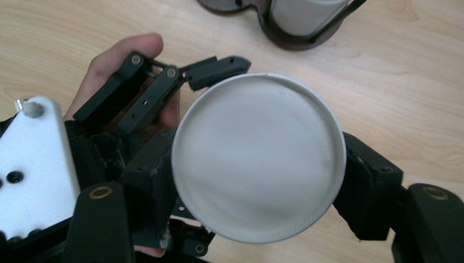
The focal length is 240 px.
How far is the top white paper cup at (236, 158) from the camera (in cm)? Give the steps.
Physical span ≈ 5.5 cm
Endpoints: (172, 158), (345, 158)
Span in the image = 345 - 172 = 173 px
Distance = focal length × physical span / span in the image = 240 × 5.5 / 173 = 7.6 cm
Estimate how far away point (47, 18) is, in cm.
32.2
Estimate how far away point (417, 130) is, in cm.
30.5
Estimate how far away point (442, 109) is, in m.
0.300
